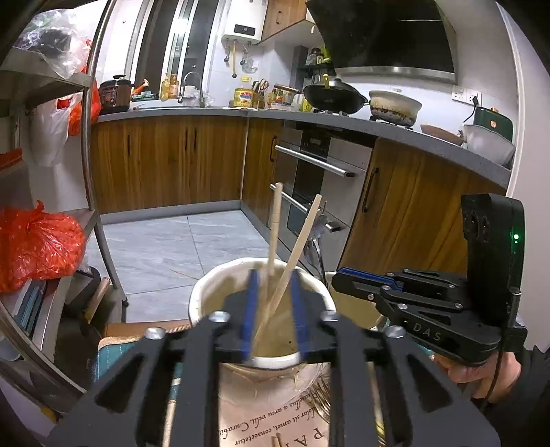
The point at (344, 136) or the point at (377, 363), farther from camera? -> the point at (344, 136)
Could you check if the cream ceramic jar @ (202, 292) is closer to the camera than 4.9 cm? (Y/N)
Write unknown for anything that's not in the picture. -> N
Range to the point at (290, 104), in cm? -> 157.5 cm
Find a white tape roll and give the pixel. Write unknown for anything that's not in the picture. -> unknown
